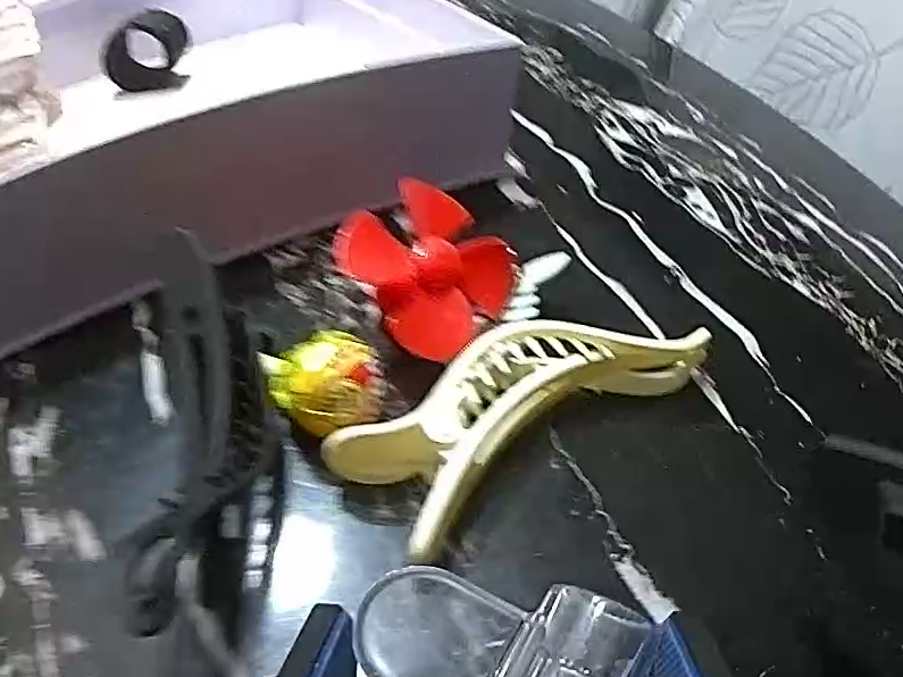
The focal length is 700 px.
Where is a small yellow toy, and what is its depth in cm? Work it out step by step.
Pixel: (333, 382)
Endpoints: (272, 401), (382, 364)
Span in pixels = sqrt((382 - 272)**2 + (401 - 364)**2) = 116 px
Actual span ~ 2.9 cm
Distance = focal length * actual span / span in pixels = 700 * 2.9 / 116 = 17.5 cm
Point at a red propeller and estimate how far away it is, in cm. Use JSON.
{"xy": [429, 268], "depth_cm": 18.4}
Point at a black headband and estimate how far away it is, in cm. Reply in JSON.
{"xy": [208, 399], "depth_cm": 15.7}
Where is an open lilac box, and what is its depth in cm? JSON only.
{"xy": [231, 126], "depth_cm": 18.6}
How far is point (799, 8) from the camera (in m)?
0.428
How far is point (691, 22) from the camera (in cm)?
49.1
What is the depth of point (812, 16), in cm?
42.3
